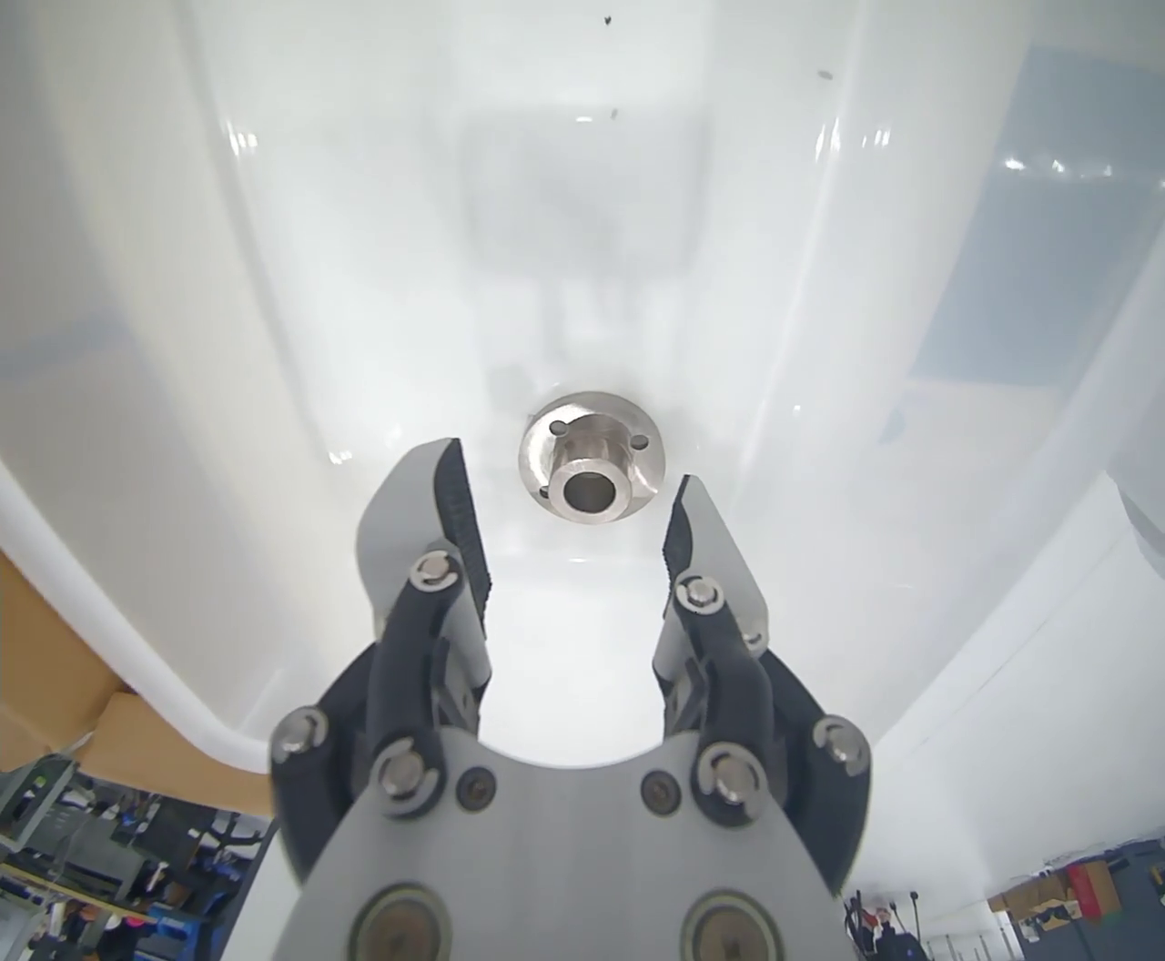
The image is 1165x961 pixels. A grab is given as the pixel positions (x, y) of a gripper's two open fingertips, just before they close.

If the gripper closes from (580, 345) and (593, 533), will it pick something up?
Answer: Yes

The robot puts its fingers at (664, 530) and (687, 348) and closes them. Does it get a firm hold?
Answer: No

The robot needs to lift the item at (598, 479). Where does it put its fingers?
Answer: [[578, 344], [595, 533]]

